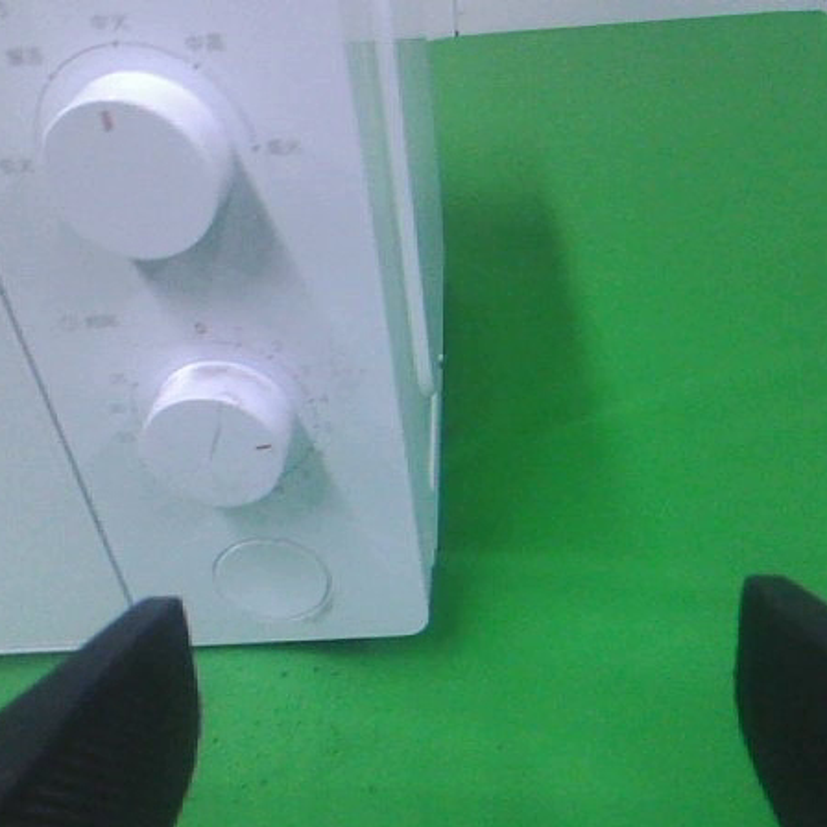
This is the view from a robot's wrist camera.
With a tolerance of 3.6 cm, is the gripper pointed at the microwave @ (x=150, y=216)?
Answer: no
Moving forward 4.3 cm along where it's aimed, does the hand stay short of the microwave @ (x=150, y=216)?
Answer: yes
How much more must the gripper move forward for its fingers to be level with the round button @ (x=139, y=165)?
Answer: ~100 mm
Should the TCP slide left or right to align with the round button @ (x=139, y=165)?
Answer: left
